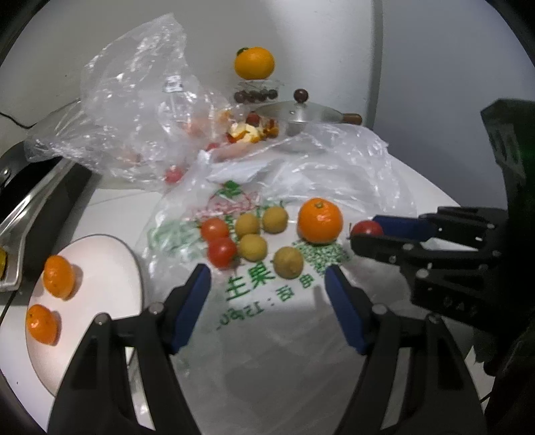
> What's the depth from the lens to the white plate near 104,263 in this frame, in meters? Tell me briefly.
The white plate near 104,263 sits 0.159 meters from the camera.
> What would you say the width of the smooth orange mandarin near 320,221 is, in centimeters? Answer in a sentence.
The smooth orange mandarin near 320,221 is approximately 4.3 centimeters in width.
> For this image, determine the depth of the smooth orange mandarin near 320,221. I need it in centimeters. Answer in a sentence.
In this image, the depth of the smooth orange mandarin near 320,221 is roughly 17.8 centimeters.
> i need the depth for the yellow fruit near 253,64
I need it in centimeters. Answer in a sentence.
From where the picture was taken, the yellow fruit near 253,64 is about 37.0 centimeters away.
